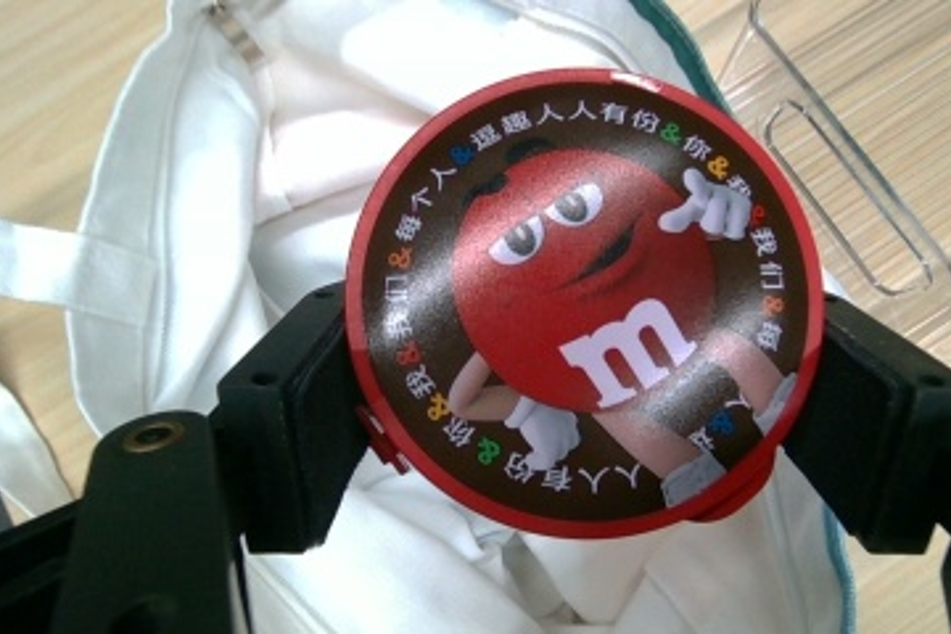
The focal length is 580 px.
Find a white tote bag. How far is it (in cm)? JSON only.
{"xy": [283, 88], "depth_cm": 27.0}
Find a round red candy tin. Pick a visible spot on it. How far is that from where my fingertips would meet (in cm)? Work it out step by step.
Where the fingertips would meet: pixel (582, 327), depth ≈ 11.2 cm
Round red candy tin: pixel (582, 297), depth ≈ 8.4 cm
Ahead = object depth − fingertip depth = 8.4 − 11.2 = -2.8 cm
Right of the fingertips ≈ -0.2 cm
Down from the fingertips ≈ -0.5 cm
Total distance = √(ahead² + right² + down²) = √((-2.8)² + (-0.2)² + (-0.5)²) = 2.9 cm
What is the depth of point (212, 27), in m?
0.229
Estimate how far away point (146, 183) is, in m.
0.203
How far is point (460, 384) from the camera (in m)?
0.082
